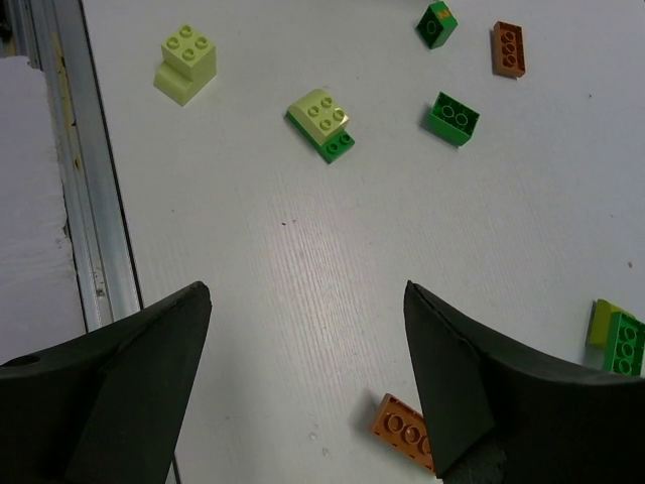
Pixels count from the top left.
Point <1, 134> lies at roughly 31.0 centimeters from the camera.
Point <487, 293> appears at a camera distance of 37.6 centimeters.
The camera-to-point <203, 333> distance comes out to 14.4 centimeters.
